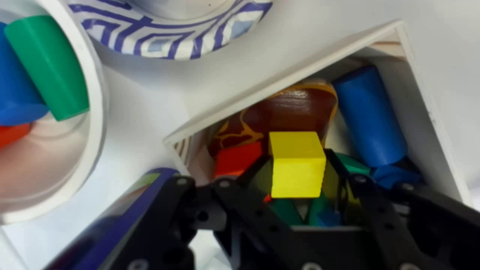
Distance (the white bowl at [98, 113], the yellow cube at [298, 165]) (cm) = 11.1
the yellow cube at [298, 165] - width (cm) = 2.9
